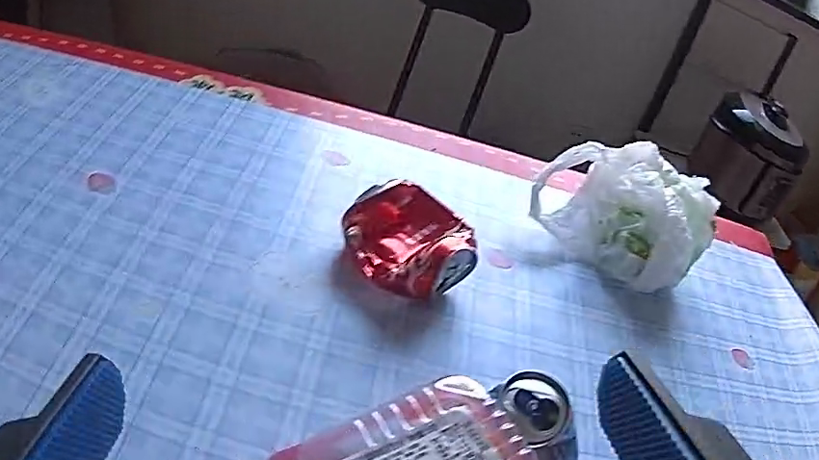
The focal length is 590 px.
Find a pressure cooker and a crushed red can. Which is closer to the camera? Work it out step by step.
Pressure cooker: pixel (750, 149), depth ≈ 113.4 cm
Crushed red can: pixel (408, 241), depth ≈ 46.7 cm
Compare the depths: 46.7 < 113.4
Answer: crushed red can
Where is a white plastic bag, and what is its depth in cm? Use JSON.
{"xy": [638, 218], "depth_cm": 50.9}
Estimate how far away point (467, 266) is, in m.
0.45
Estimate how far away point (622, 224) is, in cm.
52.0
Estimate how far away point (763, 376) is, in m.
0.46
